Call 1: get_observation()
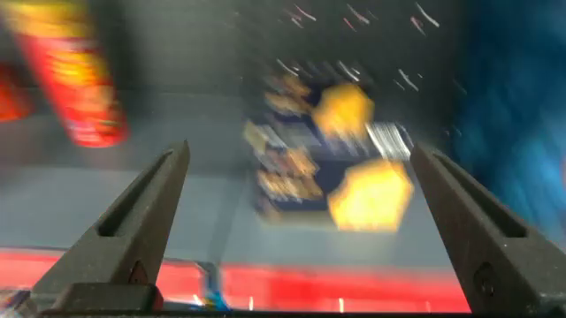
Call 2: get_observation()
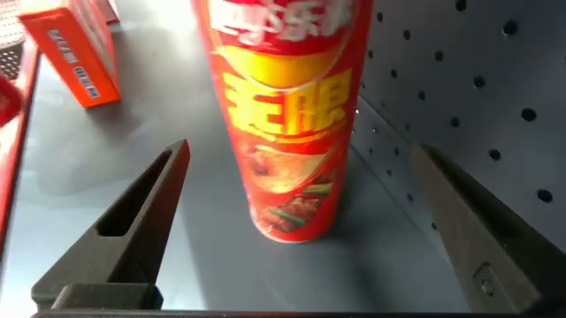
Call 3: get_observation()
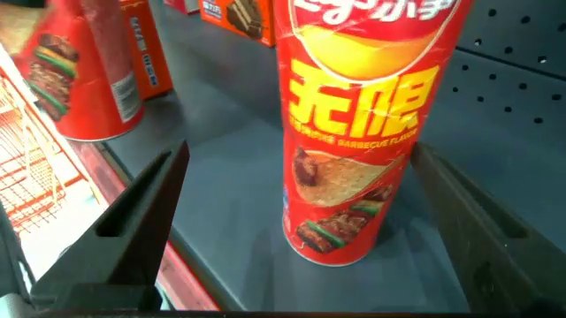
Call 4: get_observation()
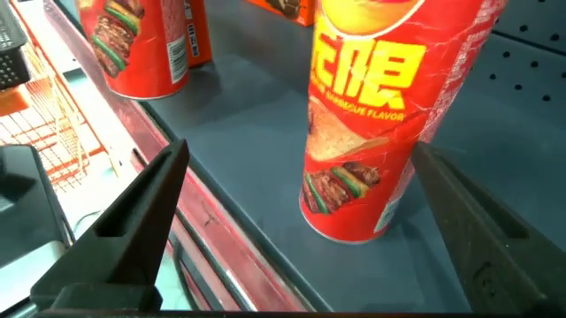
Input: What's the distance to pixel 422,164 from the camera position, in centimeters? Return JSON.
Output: {"answer_cm": 11.7}
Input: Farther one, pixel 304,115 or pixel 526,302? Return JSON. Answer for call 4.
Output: {"answer": "pixel 304,115"}
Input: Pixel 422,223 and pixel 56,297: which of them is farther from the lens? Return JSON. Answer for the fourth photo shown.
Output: {"answer": "pixel 422,223"}
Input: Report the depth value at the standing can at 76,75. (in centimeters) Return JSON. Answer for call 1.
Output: {"answer_cm": 42.0}
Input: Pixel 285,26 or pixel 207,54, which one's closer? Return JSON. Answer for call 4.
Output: {"answer": "pixel 207,54"}
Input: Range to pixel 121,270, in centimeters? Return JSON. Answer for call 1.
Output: {"answer_cm": 6.9}
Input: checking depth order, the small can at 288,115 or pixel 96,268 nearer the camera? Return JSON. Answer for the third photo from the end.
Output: {"answer": "pixel 96,268"}
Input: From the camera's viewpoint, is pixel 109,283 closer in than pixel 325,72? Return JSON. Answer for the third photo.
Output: {"answer": true}
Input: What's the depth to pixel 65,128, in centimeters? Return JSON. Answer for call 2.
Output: {"answer_cm": 30.2}
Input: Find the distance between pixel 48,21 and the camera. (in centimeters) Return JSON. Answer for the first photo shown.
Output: {"answer_cm": 37.4}
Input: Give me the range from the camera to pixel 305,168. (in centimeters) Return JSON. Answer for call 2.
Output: {"answer_cm": 14.5}
